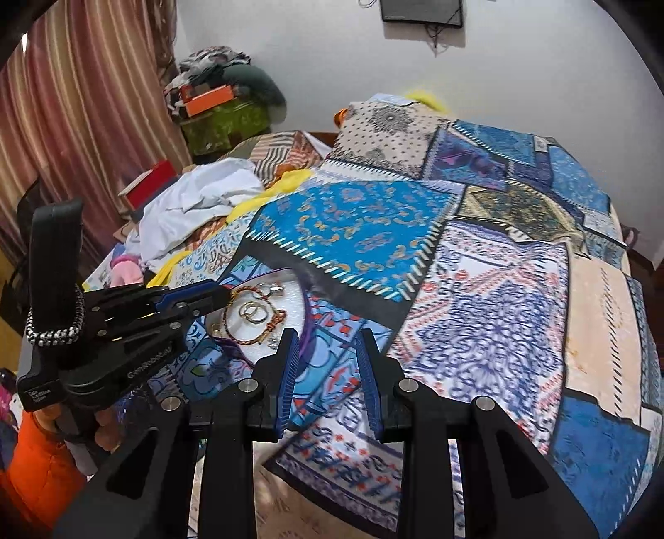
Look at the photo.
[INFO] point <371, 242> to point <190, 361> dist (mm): 237
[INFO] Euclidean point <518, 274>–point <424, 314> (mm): 108
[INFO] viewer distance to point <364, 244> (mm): 290
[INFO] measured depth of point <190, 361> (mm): 227
